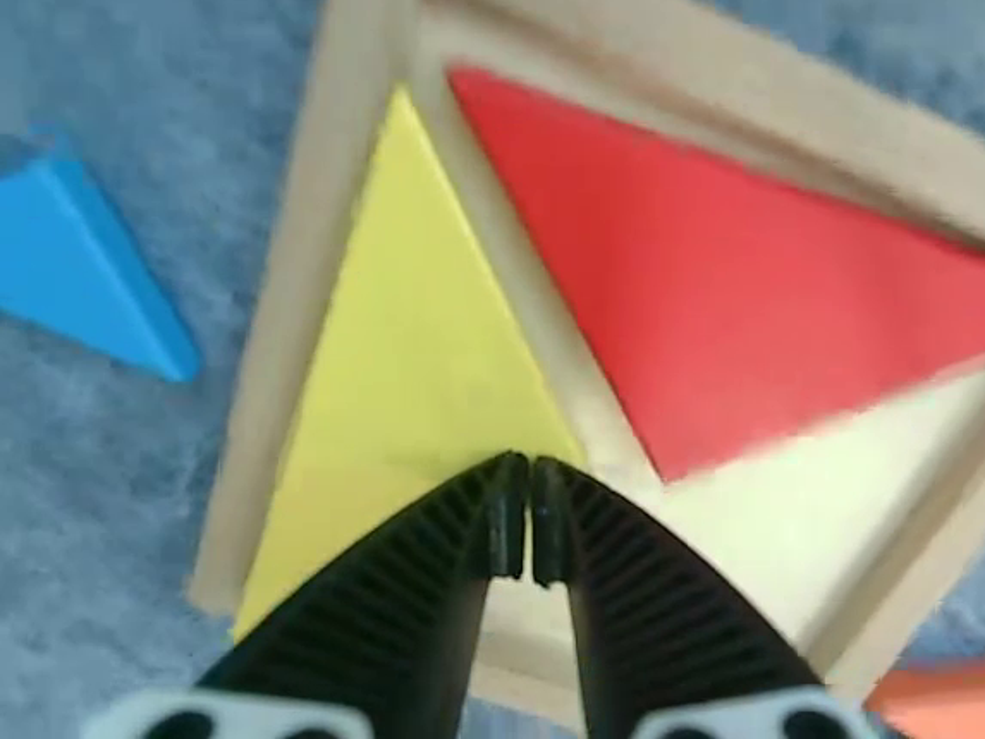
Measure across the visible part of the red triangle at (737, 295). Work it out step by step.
True size ~ 4.7 cm
Endpoints: (671, 480), (779, 183)
Size in pixels = sqrt((779 - 671)**2 + (480 - 183)**2) = 316 px
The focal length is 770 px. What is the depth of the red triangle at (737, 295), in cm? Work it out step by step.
Depth = focal length * true size / size in pixels = 770 * 4.7 / 316 = 11.5 cm
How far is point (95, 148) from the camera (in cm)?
10.9
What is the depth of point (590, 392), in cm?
12.2
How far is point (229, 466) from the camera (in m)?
0.12
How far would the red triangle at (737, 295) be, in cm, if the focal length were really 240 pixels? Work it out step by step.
Depth = focal length * true size / size in pixels = 240 * 4.7 / 316 = 3.6 cm
